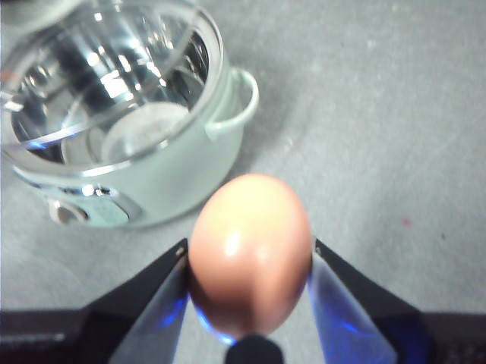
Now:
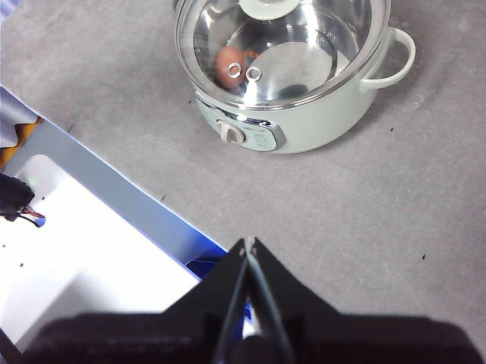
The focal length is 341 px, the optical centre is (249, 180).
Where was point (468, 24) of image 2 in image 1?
[319, 66]
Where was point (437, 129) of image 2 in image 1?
[311, 169]
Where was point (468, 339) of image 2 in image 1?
on the gripper
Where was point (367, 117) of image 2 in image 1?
[239, 169]
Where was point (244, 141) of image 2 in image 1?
[86, 219]
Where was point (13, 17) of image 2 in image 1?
out of view
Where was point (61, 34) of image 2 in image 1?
out of view
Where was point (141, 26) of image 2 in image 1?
out of view
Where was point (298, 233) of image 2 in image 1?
hidden
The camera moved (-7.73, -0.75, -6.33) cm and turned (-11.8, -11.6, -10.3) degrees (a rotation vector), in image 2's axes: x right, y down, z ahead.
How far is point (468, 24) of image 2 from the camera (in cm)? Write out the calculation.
Same point in image 1: (319, 66)
Lens distortion: small
With the camera's turn undone = (319, 66) rotated by (11.8, 11.6, 10.3) degrees = (437, -7)
Disparity in x = 437 - 468 = -31 px
Pixels from centre = 437 - 249 = 188 px
Depth = (focal length * move right - pixels from centre * move ahead) / disparity = (341 * (-7.73) - 188 * (-6.33)) / (-31) = (-2635.93 - (-1190.04)) / (-31) = -1445.89 / (-31) = 46.6 cm
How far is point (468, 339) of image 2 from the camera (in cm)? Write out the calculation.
Same point in image 1: it moves with the camera, so can't triangulate
Depth by eye ≈ 5.5 cm
